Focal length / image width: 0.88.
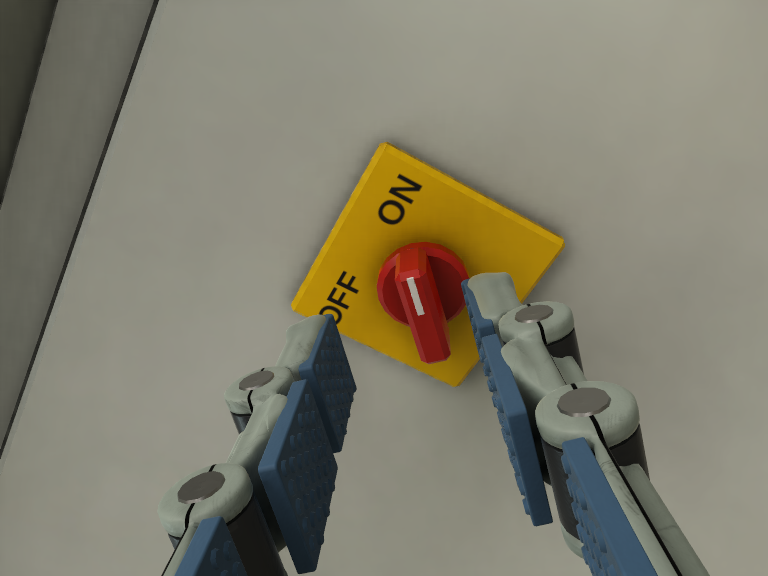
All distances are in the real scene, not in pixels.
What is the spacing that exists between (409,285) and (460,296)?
3.0 centimetres

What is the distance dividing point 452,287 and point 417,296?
0.024m

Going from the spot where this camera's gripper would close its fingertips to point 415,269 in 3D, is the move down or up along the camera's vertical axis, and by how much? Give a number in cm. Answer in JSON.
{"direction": "up", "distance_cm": 2.6}

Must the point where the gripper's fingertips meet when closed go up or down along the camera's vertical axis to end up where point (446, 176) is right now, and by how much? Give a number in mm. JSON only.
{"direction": "up", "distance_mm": 56}

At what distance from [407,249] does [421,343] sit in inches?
1.25

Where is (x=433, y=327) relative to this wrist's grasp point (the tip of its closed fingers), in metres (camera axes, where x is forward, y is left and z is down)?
(0.045, -0.010, -0.008)

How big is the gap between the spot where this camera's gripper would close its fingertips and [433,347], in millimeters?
50

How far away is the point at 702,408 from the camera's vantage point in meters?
0.267

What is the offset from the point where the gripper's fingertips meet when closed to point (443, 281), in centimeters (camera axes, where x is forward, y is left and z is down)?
(5.9, -1.4, -2.2)

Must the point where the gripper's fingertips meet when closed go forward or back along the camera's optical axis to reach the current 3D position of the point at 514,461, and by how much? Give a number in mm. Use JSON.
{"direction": "back", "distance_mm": 49}

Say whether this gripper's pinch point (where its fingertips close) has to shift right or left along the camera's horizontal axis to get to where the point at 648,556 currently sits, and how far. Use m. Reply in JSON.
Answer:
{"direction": "right", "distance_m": 0.024}

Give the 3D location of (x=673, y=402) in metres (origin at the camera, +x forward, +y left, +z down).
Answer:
(0.266, -0.114, 0.045)

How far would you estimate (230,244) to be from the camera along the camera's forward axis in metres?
0.241

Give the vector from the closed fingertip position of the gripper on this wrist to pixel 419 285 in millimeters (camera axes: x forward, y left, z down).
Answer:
(38, -5, -21)

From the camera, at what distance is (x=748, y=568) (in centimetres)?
31.0

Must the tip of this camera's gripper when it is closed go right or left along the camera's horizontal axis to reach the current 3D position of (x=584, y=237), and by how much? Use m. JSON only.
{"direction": "right", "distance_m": 0.063}

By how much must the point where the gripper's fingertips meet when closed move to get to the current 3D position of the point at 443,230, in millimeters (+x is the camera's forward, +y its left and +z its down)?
(59, -14, -40)

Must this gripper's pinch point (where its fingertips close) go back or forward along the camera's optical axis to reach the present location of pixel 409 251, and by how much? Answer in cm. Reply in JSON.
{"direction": "forward", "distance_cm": 5.0}

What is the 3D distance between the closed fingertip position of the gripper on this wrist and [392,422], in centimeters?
11.4

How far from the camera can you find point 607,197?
8.91 inches
